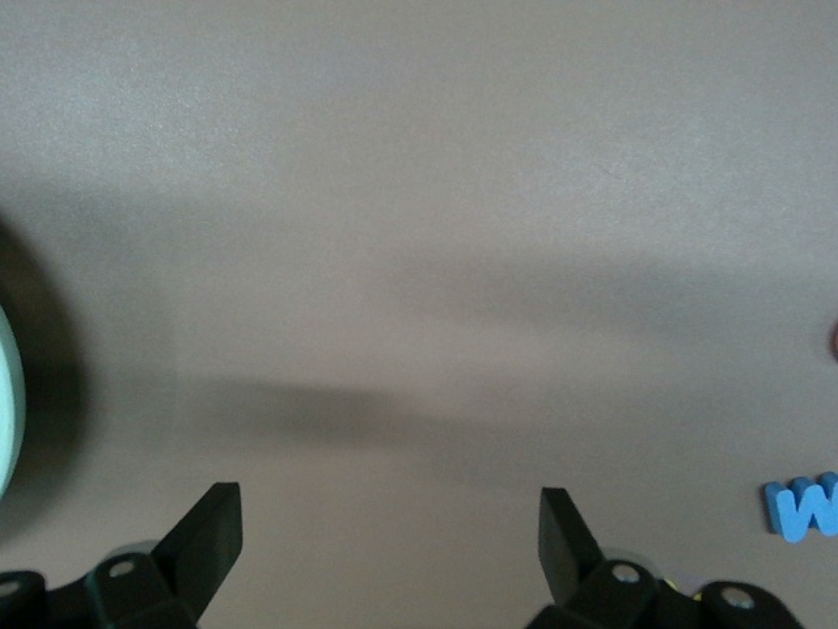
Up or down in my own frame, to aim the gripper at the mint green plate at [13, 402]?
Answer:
Up.
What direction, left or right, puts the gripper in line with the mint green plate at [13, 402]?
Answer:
Left.
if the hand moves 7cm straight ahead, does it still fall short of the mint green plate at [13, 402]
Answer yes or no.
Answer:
No.
